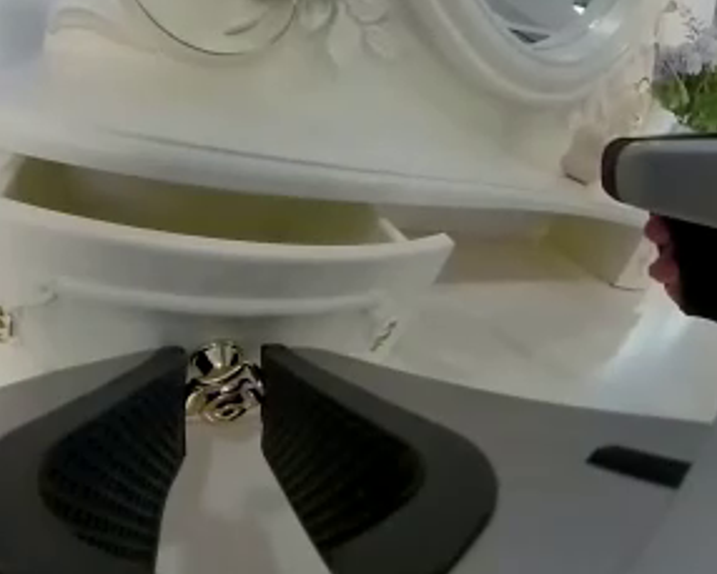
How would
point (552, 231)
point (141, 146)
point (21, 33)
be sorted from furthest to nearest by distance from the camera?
point (552, 231), point (21, 33), point (141, 146)

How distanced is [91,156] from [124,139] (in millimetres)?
11

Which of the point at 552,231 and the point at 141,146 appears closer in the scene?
the point at 141,146

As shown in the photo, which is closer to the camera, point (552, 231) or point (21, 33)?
point (21, 33)

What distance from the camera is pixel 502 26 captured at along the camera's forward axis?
0.270m

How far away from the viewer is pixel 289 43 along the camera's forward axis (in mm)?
202

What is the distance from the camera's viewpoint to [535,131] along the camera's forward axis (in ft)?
1.206

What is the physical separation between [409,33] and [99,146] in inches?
9.72

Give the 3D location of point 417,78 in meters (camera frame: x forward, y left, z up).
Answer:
(0.272, -0.054, 0.154)

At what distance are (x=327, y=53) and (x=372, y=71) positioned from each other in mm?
40

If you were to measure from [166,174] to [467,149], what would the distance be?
294 mm

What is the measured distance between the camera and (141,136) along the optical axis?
3.39 inches

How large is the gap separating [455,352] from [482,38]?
0.227 metres

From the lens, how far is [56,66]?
0.140 meters

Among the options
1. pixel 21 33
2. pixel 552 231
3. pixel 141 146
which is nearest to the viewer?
pixel 141 146

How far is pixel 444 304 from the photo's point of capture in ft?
0.921

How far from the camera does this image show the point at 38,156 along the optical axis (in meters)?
0.074

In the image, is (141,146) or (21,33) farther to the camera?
(21,33)

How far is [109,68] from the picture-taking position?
153mm

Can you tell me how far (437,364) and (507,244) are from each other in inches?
9.45

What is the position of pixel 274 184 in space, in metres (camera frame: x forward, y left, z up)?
(0.111, 0.025, 0.031)

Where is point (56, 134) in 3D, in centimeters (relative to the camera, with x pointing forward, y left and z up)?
(7.4, 8.0, 3.7)

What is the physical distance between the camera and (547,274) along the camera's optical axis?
1.336ft
